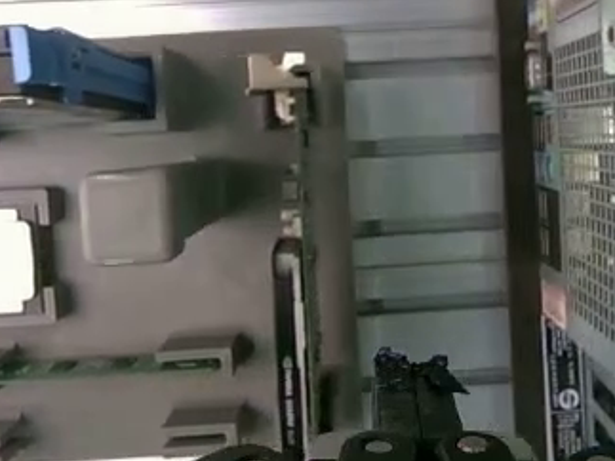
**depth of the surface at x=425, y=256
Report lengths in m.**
0.385 m

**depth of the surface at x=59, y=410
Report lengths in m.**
0.398 m

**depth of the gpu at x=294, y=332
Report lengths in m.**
0.308 m

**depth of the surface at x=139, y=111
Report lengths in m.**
0.336 m

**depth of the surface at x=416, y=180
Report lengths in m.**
0.380 m

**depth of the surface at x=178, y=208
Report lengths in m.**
0.244 m

